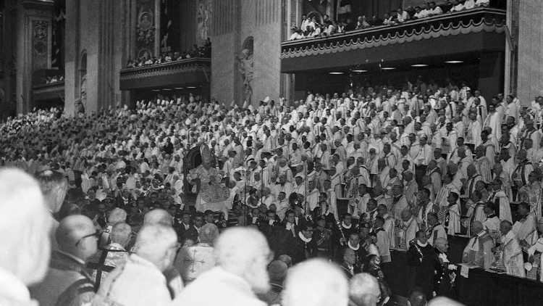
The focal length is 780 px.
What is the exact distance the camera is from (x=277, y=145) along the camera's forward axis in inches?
832

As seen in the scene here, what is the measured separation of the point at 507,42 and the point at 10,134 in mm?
27673

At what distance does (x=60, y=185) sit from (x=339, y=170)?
514 inches

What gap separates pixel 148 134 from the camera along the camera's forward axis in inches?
1085

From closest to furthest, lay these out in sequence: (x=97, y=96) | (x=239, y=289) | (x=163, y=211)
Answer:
(x=239, y=289) → (x=163, y=211) → (x=97, y=96)

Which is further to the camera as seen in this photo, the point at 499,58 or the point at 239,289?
the point at 499,58

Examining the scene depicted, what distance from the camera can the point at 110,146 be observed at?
27219mm

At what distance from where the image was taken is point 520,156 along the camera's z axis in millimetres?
14531

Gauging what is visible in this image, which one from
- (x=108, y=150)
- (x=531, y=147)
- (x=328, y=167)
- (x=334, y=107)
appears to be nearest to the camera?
(x=531, y=147)

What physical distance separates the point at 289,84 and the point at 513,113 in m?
11.1

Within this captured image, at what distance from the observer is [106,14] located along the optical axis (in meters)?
39.0

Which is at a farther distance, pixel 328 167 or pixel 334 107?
pixel 334 107

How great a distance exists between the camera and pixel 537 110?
17.0 metres

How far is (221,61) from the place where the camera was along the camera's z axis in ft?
99.7

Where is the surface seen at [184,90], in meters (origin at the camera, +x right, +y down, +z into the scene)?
(-4.02, -2.88, 35.91)

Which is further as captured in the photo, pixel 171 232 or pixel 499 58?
pixel 499 58

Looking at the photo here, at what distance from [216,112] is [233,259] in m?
23.7

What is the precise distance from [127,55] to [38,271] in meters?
36.0

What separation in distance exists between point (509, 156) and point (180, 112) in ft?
53.1

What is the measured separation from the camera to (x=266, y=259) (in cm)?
362

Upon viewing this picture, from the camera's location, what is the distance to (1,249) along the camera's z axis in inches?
105

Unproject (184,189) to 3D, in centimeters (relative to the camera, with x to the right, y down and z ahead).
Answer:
(-185, 78, 1656)

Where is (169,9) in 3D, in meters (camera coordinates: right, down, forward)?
(-4.98, -7.00, 38.16)
